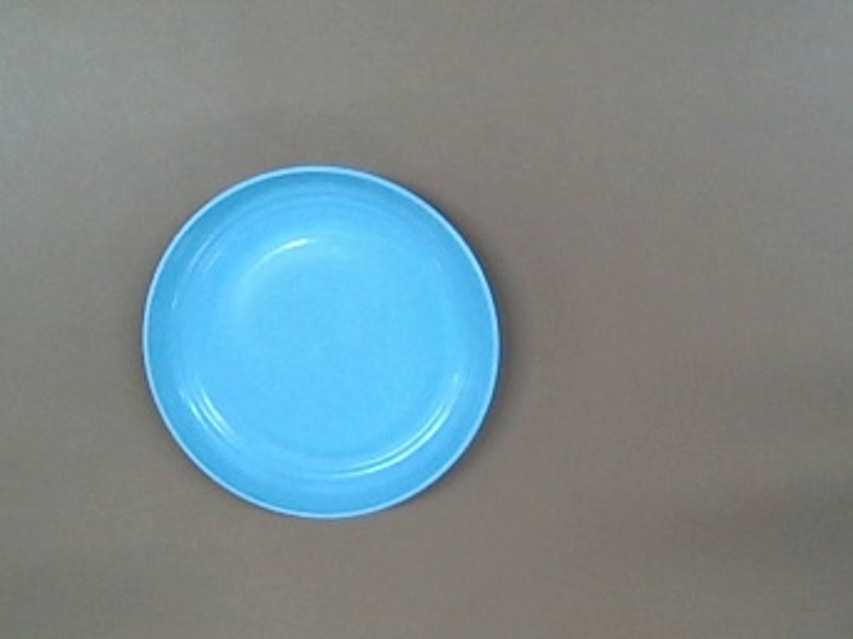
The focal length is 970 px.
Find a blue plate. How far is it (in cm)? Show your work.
Location: (319, 312)
Edges: (145, 341), (498, 341)
Size in pixels = 498 - 145 = 353 px
Actual size ≈ 20.0 cm
Distance from the camera = focal length · actual size / size in pixels = 970 · 20.0 / 353 = 55.0 cm
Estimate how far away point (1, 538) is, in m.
0.592
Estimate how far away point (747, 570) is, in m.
0.586
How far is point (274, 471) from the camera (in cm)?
56.8
